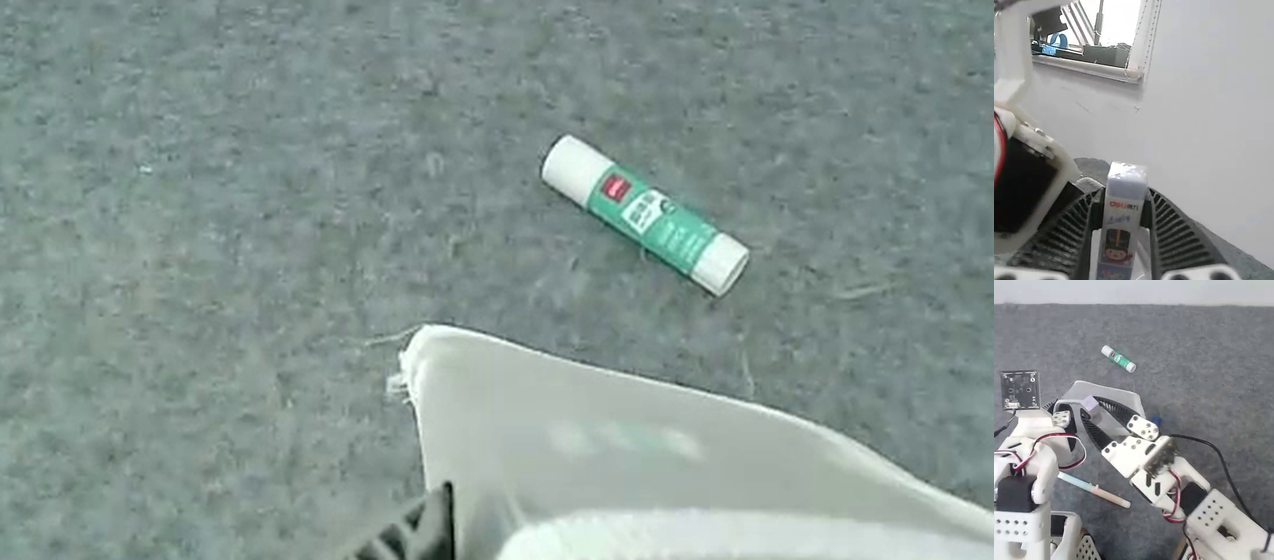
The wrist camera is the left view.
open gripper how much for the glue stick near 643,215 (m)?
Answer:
0.019 meters
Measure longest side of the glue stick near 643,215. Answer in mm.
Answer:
80 millimeters
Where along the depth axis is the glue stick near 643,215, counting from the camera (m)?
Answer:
0.323 meters
